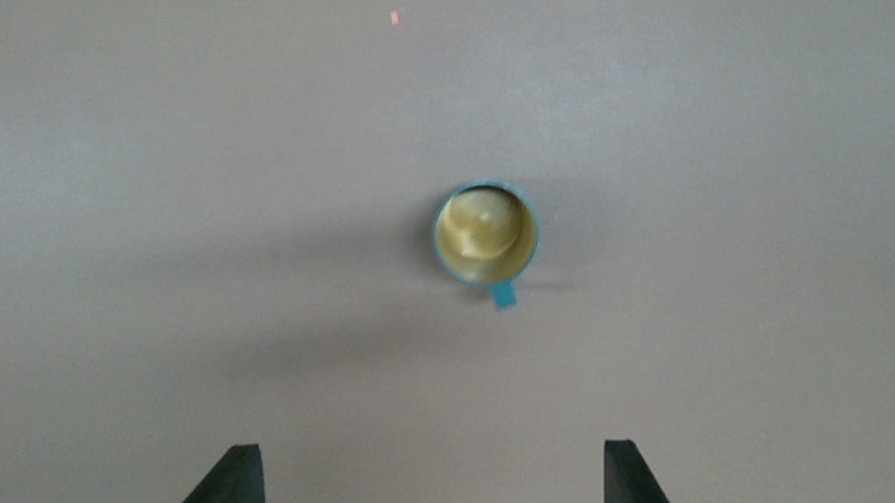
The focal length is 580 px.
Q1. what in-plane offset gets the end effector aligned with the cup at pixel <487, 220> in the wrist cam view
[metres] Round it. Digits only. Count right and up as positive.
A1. [0.03, 0.04]

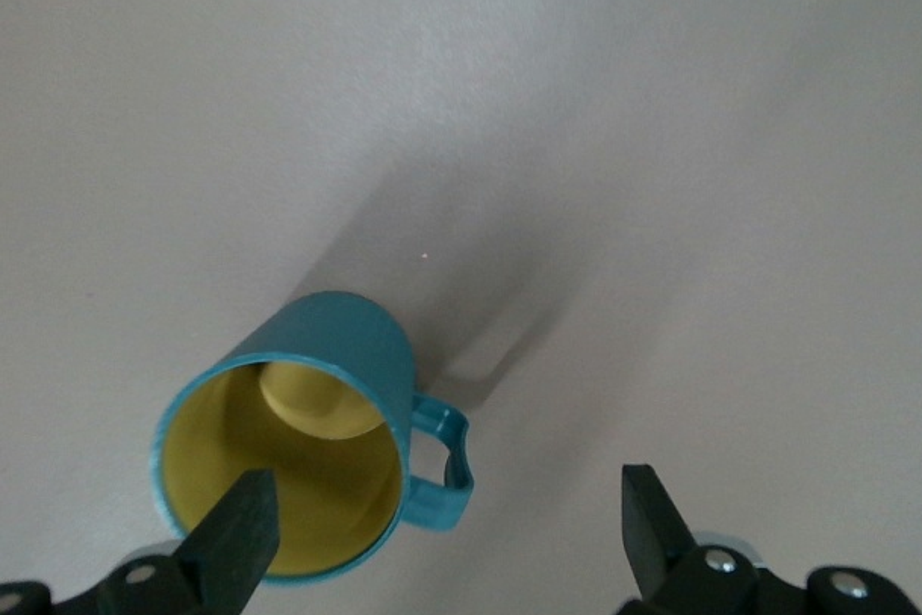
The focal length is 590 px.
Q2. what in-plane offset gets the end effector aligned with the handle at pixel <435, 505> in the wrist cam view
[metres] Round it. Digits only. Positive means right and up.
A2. [-0.01, -0.04]

